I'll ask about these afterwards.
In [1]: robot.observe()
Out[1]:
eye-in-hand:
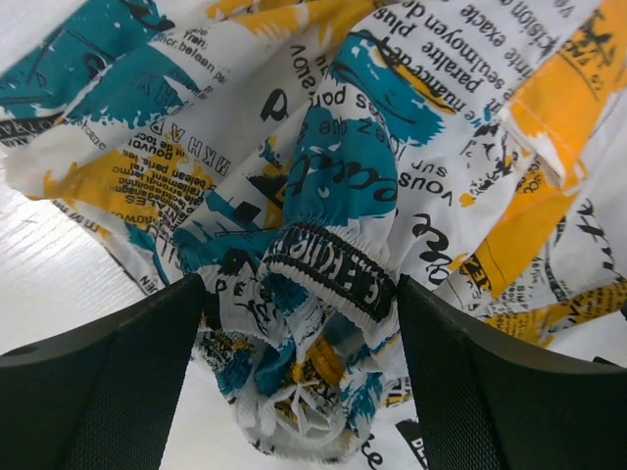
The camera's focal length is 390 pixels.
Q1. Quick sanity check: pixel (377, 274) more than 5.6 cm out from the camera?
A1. Yes

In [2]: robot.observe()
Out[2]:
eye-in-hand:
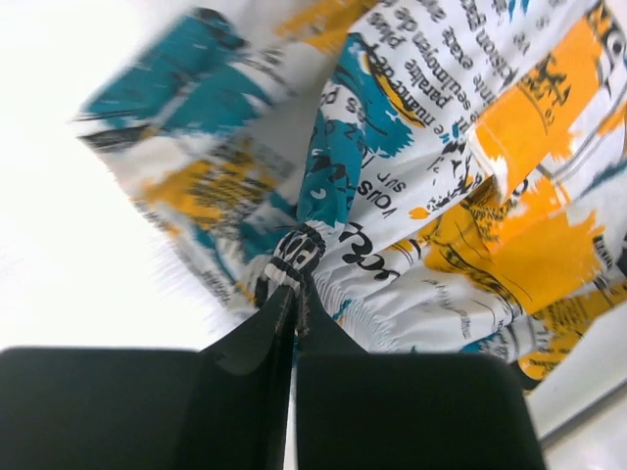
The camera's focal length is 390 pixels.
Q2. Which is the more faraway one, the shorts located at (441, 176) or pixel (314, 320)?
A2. I'd go with the shorts located at (441, 176).

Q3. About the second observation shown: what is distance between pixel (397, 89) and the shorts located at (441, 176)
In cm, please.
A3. Just about 4.9 cm.

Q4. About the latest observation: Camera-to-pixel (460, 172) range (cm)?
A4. It's 19.6 cm away.

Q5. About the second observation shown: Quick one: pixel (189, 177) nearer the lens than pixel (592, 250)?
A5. Yes

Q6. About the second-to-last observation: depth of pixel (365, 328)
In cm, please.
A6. Around 13.2 cm.

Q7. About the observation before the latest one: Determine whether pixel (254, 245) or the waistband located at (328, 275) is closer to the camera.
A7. The waistband located at (328, 275) is closer.

